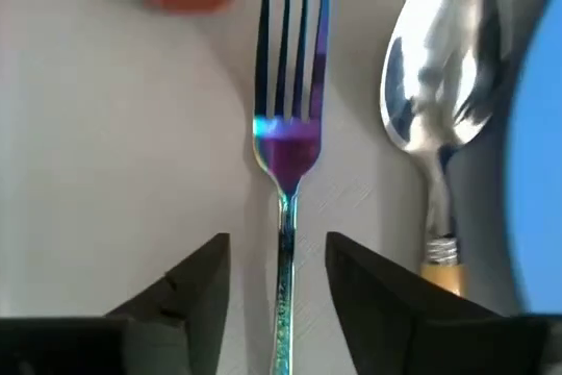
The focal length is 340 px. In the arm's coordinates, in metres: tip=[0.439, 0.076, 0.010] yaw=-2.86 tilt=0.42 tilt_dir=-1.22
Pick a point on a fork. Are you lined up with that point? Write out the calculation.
Fork: at (287, 156)
Where the gripper would land: (281, 241)
Error right in the image ≈ 0.002 m
Error up in the image ≈ 0.030 m
Image right, in the arm's axes = (cos(yaw), sin(yaw)) = (cos(-2.86), sin(-2.86)) = (-0.961, -0.278)
Image up, in the arm's axes = (-sin(yaw), cos(yaw)) = (0.278, -0.961)
Move = error right × image right + error up × image up = 0.002 × (-0.961, -0.278) + 0.030 × (0.278, -0.961) = (0.006, -0.029) m
New position = tip + move = (0.439, 0.076) + (0.006, -0.029) = (0.445, 0.047) m
Length of the move = √(0.006² + (-0.029)²) = 0.030 m
Lined up (within 0.02 m)? 0.030 ≥ 0.02, so no
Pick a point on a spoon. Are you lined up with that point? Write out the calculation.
Spoon: at (436, 94)
Where the gripper would land: (281, 241)
Error right in the image ≈ 0.052 m
Error up in the image ≈ 0.050 m
Image right, in the arm's axes = (cos(yaw), sin(yaw)) = (cos(-2.86), sin(-2.86)) = (-0.961, -0.278)
Image up, in the arm's axes = (-sin(yaw), cos(yaw)) = (0.278, -0.961)
Move = error right × image right + error up × image up = 0.052 × (-0.961, -0.278) + 0.050 × (0.278, -0.961) = (-0.036, -0.063) m
New position = tip + move = (0.439, 0.076) + (-0.036, -0.063) = (0.403, 0.013) m
Length of the move = √((-0.036)² + (-0.063)²) = 0.073 m
Lined up (within 0.02 m)? 0.073 ≥ 0.02, so no
